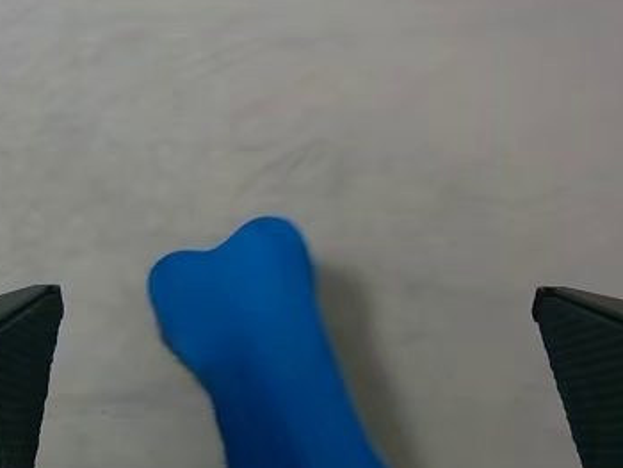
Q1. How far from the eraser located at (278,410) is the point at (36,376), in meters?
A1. Around 0.056 m, point to point.

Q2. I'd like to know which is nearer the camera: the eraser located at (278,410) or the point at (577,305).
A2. The point at (577,305) is in front.

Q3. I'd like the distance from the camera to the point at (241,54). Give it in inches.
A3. Estimated at 8.1 in.

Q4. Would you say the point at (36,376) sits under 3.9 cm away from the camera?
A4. no

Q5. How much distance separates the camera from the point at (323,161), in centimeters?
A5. Its depth is about 18.7 cm.

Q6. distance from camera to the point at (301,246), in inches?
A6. About 5.9 in from the camera.

